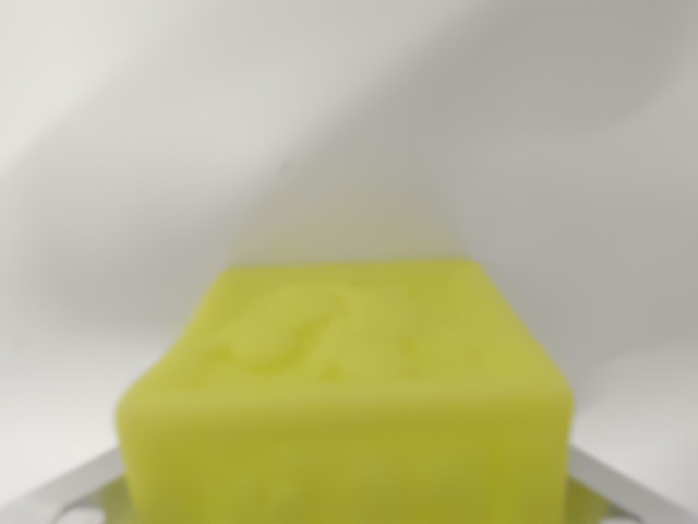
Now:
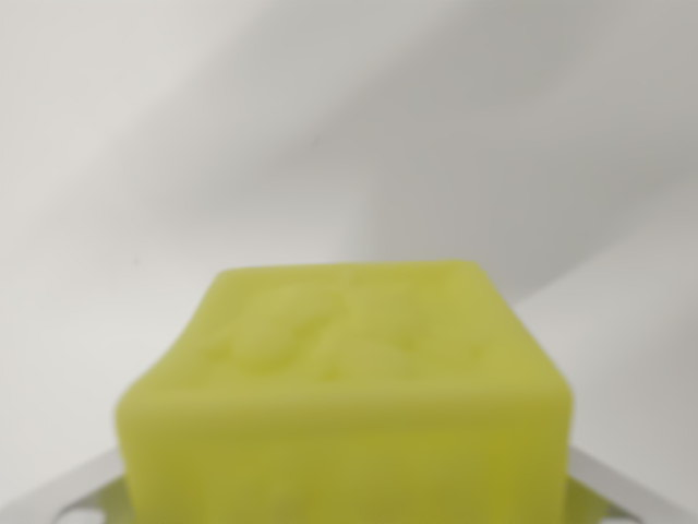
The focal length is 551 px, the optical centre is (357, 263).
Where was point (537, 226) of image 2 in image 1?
[622, 293]
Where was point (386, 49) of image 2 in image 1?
[396, 24]
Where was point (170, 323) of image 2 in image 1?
[78, 430]
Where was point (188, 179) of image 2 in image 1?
[93, 224]
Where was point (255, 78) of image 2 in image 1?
[191, 69]
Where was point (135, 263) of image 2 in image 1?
[22, 346]
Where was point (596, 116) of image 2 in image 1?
out of view
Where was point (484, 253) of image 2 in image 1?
[542, 332]
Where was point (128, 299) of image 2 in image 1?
[14, 397]
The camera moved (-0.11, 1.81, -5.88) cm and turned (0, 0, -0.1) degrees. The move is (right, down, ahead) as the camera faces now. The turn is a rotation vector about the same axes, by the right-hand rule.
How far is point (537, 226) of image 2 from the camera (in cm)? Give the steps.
Same point in image 1: (622, 293)
Lens distortion: small
Without the rotation = (622, 293) rotated by (0, 0, 0.1) degrees = (622, 293)
Disparity in x = 622 - 537 = 85 px
Pixels from centre = 622 - 357 = 265 px
Depth = (focal length * move right - pixels from centre * move ahead) / disparity = (551 * (-0.11) - 265 * (-5.88)) / 85 = (-60.61 - (-1558.2)) / 85 = 1497.59 / 85 = 17.6 cm
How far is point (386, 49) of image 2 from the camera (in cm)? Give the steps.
Same point in image 1: (396, 24)
Lens distortion: small
Without the rotation = (396, 24) rotated by (0, 0, 0.1) degrees = (396, 24)
Disparity in y = 24 - 49 = -25 px
Pixels from centre = 24 - 263 = -239 px
Depth = (focal length * move down - pixels from centre * move ahead) / disparity = (551 * 1.81 - (-239) * (-5.88)) / (-25) = (997.31 - 1405.32) / (-25) = -408.01 / (-25) = 16.3 cm
